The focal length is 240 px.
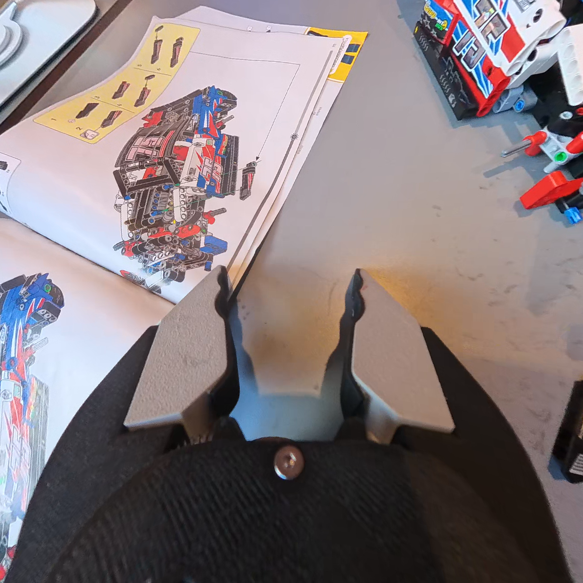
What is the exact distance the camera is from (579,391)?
4.66 inches

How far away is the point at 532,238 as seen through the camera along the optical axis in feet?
0.469

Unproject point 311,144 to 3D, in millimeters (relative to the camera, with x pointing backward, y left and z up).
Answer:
(-183, -15, 110)

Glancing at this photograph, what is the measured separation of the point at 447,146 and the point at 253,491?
21.5 centimetres

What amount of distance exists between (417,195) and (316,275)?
0.085m

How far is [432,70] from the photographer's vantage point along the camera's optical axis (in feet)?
0.596

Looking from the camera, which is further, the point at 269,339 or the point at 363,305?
the point at 269,339

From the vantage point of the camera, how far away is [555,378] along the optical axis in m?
0.124

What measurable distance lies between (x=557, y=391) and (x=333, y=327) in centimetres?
11.4

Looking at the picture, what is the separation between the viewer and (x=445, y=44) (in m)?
0.177

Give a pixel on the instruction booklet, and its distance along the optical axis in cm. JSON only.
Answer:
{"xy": [268, 94], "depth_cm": 20.2}

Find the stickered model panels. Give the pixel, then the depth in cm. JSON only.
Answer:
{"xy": [492, 44], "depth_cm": 14.5}

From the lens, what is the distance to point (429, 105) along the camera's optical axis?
0.178 meters

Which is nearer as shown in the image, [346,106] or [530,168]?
[530,168]

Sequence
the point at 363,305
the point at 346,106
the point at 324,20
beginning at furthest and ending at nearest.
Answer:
the point at 324,20 > the point at 346,106 > the point at 363,305

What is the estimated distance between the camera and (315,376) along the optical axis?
141 mm

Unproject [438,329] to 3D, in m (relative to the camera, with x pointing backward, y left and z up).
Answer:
(-0.138, -0.083, -0.021)

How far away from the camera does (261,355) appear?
148 mm

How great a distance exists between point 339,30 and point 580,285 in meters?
0.262
